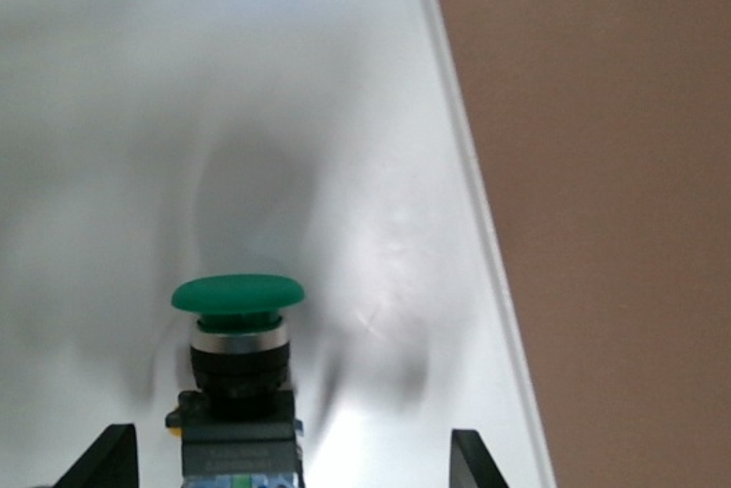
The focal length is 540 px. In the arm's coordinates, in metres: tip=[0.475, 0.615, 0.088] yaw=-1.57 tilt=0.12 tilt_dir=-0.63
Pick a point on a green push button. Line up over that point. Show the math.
Green push button: pixel (236, 411)
Spot straight below the gripper: (298, 441)
Gap right in the image ~ -0.018 m
Gap up in the image ~ 0.013 m
Image right, in the arm's axes = (cos(yaw), sin(yaw)) = (cos(-1.57), sin(-1.57)) = (0.001, -1.000)
Image up, in the arm's axes = (-sin(yaw), cos(yaw)) = (1.000, 0.001)
Move = gap right * image right + gap up * image up = -0.018 * (0.001, -1.000) + 0.013 * (1.000, 0.001) = (0.013, 0.018) m
Target = tip + move = (0.475, 0.615) + (0.013, 0.018) = (0.488, 0.633) m
Length of the move = sqrt(0.013**2 + 0.018**2) = 0.022 m
Lined up before moving (within 0.02 m)? 0.022 >= 0.02, so no
